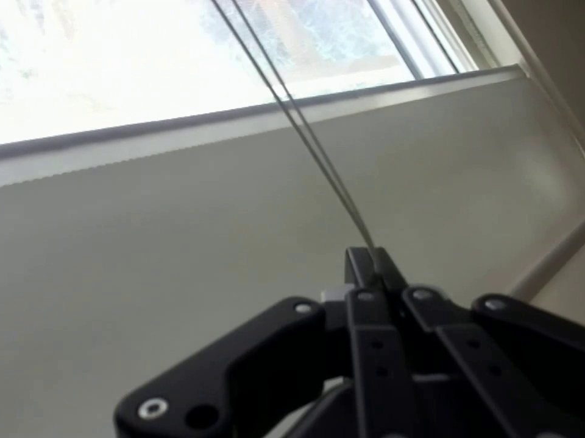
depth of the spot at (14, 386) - 18.4 cm
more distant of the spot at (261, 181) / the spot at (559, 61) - The spot at (559, 61)
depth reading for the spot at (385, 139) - 39.7 cm
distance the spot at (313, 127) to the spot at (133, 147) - 14.7 cm
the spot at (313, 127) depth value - 35.1 cm
